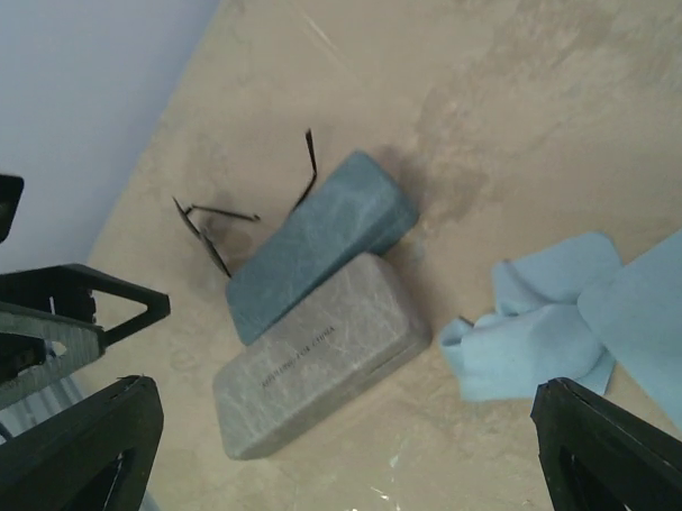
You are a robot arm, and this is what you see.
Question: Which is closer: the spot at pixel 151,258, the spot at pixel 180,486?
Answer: The spot at pixel 180,486.

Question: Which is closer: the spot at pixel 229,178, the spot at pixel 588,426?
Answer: The spot at pixel 588,426.

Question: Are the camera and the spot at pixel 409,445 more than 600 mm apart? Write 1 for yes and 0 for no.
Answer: 0

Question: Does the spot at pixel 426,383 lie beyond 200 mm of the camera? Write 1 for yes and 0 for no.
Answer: 1

